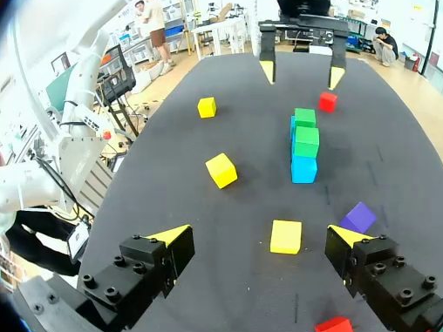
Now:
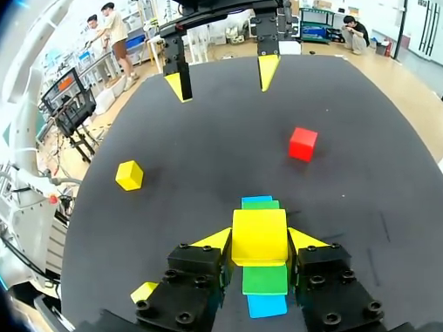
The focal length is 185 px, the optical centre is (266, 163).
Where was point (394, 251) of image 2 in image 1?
[387, 169]
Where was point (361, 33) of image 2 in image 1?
[391, 46]
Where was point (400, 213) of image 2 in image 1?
[392, 150]
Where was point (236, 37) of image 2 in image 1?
hidden
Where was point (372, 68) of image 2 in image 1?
[399, 81]
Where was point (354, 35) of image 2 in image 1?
[384, 47]
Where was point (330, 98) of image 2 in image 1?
[350, 85]
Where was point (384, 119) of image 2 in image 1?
[387, 102]
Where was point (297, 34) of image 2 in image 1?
[330, 41]
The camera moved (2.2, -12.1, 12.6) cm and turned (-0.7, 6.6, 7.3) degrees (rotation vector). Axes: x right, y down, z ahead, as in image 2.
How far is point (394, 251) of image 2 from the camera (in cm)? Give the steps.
In image 1: (387, 169)
Lens distortion: too large to triangulate
Depth by eye ≈ 15.8 cm
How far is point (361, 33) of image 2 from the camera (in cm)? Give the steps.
In image 1: (391, 46)
Lens distortion: too large to triangulate
Depth by eye ≈ 244.2 cm
